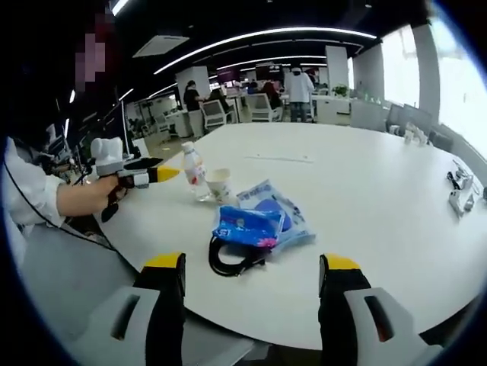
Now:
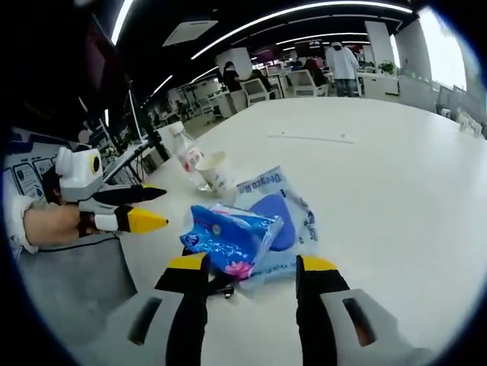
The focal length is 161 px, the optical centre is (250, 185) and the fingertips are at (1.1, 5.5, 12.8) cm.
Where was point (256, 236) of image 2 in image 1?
[274, 221]
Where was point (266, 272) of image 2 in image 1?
[283, 242]
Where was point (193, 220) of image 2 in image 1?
[220, 218]
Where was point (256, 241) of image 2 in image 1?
[274, 223]
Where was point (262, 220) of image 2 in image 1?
[273, 213]
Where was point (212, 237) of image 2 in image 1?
[238, 228]
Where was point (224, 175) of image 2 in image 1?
[229, 187]
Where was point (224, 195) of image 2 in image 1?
[226, 203]
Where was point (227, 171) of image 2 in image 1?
[231, 184]
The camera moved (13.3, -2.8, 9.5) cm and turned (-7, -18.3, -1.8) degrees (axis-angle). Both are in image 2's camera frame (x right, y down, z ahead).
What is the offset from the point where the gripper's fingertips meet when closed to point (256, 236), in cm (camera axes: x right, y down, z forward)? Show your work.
Same point in image 1: (274, 221)
Lens distortion: small
Corrected for the turn = (274, 221) rotated by (7, 18.3, 1.8) degrees = (329, 205)
Disparity in x = 329 - 256 = 73 px
Pixels from centre = 329 - 250 = 79 px
Depth = (focal length × move right - pixels from centre × move ahead) / disparity = (161 × 13.3 - 79 × 9.5) / 73 = (2141.3 - 750.5) / 73 = 1390.8 / 73 = 19.1 cm
Right of the camera ≈ 0.7 cm
Down from the camera ≈ 6.2 cm
Offset = (right, down, depth) - fingertips = (0.7, 6.2, 19.1) - (1.1, 5.5, 12.8) = (-0.4, 0.7, 6.3) cm
Between the fingers? no
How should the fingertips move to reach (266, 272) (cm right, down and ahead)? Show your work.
Same point in image 1: (283, 242)
Lens distortion: large, but it mostly cancels out here
Corrected for the turn = (283, 242) rotated by (7, 18.3, 1.8) degrees = (338, 228)
Disparity in x = 338 - 266 = 72 px
Pixels from centre = 338 - 250 = 88 px
Depth = (focal length × move right - pixels from centre × move ahead) / disparity = (161 × 13.3 - 88 × 9.5) / 72 = (2141.3 - 836) / 72 = 1305.3 / 72 = 18.1 cm
Right of the camera ≈ 2.1 cm
Down from the camera ≈ 10.9 cm
Offset = (right, down, depth) - fingertips = (2.1, 10.9, 18.1) - (1.1, 5.5, 12.8) = (1.0, 5.4, 5.3) cm
Between the fingers? no
